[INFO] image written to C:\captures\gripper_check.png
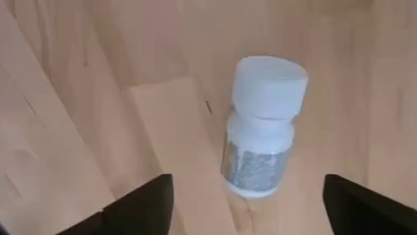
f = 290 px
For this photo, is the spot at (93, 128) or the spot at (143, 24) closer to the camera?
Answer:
spot at (143, 24)
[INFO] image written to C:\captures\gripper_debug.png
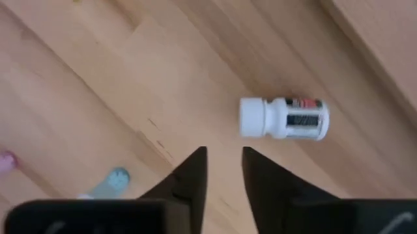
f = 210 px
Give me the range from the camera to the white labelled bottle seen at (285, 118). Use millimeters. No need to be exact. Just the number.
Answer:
164
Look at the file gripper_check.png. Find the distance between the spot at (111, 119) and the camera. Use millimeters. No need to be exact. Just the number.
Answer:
195
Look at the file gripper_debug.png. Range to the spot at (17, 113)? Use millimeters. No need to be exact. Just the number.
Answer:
226
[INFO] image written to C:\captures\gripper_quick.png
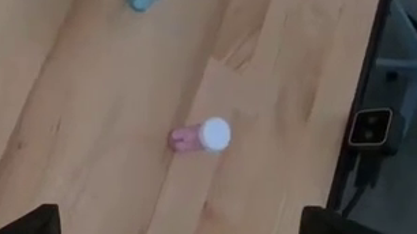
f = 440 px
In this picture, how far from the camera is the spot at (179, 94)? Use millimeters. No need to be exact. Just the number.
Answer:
413
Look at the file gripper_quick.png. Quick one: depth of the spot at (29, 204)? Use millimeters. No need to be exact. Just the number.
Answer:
323
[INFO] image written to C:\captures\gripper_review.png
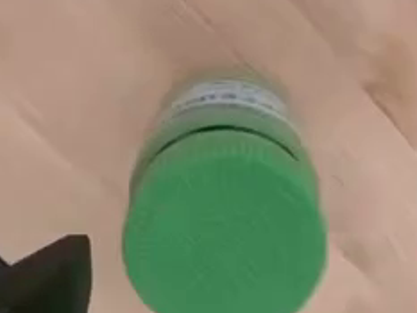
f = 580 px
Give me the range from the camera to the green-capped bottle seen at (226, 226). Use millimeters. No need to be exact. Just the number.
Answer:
121
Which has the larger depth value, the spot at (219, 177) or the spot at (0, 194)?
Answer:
spot at (0, 194)
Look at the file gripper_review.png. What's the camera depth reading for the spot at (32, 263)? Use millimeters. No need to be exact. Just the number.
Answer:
91
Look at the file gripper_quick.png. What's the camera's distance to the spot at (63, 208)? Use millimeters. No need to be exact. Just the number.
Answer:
338
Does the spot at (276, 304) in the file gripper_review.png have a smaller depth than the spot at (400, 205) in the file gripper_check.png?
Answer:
No.
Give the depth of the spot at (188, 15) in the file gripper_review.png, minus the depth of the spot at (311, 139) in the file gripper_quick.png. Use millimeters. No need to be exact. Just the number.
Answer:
-298
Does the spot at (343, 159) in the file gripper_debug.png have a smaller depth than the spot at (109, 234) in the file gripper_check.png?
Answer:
No.
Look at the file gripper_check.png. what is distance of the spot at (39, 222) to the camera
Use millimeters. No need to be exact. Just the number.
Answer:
279
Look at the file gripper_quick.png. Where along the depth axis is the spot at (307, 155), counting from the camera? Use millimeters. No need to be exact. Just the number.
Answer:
493
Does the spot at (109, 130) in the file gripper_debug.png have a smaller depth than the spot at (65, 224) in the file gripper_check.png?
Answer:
Yes.
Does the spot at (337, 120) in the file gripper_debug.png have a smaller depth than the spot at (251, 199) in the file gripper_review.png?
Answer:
No.
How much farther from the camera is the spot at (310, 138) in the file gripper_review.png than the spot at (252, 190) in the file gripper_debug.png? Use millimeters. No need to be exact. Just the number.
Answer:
125
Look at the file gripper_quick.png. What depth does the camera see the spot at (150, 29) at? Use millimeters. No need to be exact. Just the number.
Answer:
405
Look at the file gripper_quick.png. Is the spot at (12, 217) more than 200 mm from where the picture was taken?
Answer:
Yes.
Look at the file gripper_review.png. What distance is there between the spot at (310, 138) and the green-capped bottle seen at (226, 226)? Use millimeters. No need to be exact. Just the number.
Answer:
101
